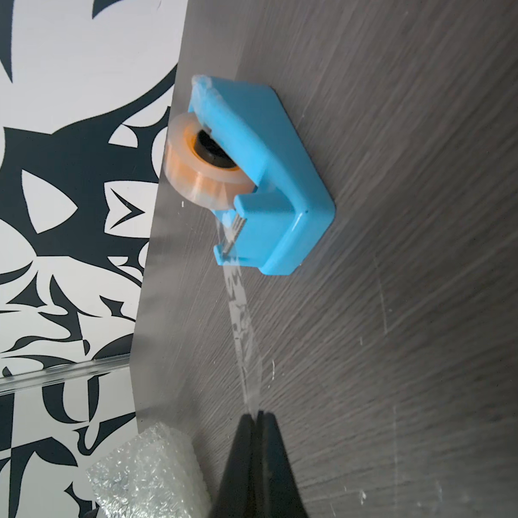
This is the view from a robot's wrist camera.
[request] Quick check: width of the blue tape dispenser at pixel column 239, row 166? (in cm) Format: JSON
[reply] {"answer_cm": 6.1}
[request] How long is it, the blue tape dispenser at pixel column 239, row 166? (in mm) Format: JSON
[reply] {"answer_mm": 108}
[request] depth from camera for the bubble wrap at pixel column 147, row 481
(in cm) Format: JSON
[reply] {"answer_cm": 26.5}
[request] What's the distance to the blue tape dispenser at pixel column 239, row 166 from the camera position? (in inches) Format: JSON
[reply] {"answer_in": 5.6}
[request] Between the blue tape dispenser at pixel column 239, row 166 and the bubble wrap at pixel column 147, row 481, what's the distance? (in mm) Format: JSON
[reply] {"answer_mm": 277}
